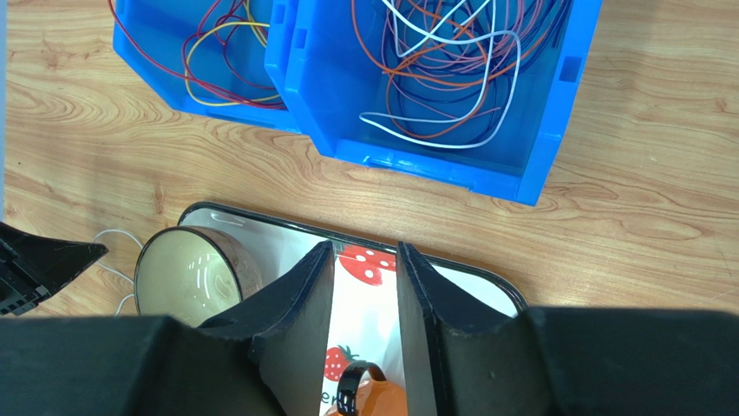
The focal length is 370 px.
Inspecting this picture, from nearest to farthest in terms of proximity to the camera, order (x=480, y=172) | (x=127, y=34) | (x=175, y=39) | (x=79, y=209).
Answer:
(x=480, y=172)
(x=127, y=34)
(x=175, y=39)
(x=79, y=209)

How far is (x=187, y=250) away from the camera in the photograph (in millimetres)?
359

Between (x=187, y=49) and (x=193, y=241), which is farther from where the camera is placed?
(x=193, y=241)

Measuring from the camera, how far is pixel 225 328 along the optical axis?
0.039 meters

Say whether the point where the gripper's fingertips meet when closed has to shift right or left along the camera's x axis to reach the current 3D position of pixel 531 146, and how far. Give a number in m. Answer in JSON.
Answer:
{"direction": "right", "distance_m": 0.087}

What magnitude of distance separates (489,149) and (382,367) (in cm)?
20.5

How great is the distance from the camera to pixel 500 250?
28.6cm

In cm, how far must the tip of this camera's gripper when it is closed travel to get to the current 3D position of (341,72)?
14.6

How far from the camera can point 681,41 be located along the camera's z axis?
0.234 metres

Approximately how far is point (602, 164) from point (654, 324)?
0.265 meters

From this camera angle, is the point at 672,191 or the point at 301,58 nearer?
the point at 301,58

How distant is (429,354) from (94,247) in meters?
0.495

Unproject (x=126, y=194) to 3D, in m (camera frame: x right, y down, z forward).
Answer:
(-0.288, -0.013, 0.447)

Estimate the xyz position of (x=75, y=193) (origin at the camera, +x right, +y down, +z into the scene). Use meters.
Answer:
(-0.380, -0.015, 0.485)

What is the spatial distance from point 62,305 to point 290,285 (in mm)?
592

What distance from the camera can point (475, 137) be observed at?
10.94 inches

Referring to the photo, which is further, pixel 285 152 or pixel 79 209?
pixel 79 209

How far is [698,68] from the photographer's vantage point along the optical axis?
231 mm

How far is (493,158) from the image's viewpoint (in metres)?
0.275

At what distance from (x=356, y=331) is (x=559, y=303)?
0.554ft

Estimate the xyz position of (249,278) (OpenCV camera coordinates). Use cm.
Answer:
(-9.8, 6.2, 31.5)

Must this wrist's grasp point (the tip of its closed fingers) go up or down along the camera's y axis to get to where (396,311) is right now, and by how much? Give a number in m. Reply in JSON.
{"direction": "down", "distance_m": 0.073}

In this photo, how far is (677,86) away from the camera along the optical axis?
0.775 ft

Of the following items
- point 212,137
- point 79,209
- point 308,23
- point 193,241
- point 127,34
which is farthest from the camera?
point 79,209

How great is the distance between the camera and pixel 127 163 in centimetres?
44.2

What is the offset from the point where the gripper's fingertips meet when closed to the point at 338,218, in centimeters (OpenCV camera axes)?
(-2.3, -0.5, 18.8)

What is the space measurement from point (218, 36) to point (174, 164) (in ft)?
0.537
